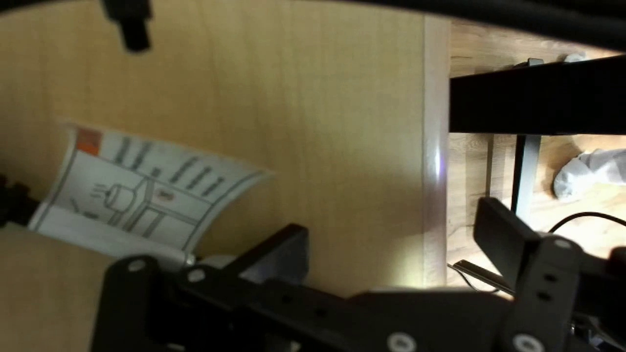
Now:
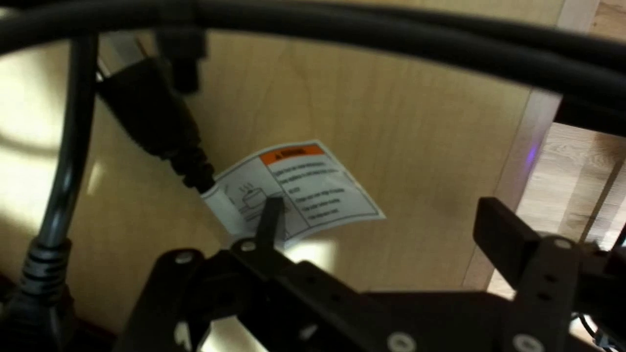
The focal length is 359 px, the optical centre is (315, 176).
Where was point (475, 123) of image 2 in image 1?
[385, 198]
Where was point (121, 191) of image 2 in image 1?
out of view
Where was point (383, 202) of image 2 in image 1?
hidden
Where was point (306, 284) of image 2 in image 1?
on the gripper
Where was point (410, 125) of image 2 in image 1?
[325, 222]
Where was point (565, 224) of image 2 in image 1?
[469, 206]
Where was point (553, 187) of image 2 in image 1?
[450, 177]
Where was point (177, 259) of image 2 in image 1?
on the gripper
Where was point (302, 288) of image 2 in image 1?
on the gripper
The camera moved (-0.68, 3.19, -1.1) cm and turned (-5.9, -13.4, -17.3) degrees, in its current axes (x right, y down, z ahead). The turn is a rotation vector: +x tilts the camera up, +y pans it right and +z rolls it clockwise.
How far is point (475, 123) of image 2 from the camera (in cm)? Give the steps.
Same point in image 1: (385, 198)
Lens distortion: small
Without the rotation = (385, 198) rotated by (5.9, 13.4, 17.3) degrees = (471, 196)
Shift in y = 196 - 123 = 73 px
Pixels from centre = 196 - 176 = 20 px
Depth = (focal length · move down - pixels from centre · move ahead) / shift = (359 · 3.19 - 20 · (-1.1)) / 73 = (1145.21 - (-22)) / 73 = 1167.21 / 73 = 16.0 cm
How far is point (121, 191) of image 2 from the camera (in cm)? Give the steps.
Same point in image 1: out of view, so can't triangulate
Depth ≈ 14.8 cm
